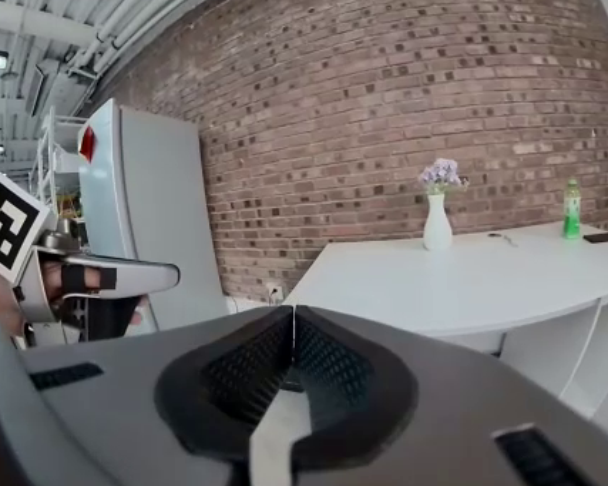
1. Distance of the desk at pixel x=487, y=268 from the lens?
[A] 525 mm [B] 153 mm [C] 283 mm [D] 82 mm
A
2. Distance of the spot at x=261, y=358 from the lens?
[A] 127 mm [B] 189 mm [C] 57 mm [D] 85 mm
D
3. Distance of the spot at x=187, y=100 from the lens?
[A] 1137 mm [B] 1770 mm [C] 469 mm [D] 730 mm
A
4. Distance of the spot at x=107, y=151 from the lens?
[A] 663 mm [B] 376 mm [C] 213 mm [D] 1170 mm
A
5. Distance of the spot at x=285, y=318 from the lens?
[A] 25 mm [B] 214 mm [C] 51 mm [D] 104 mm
D
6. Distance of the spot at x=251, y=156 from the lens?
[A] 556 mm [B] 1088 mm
B
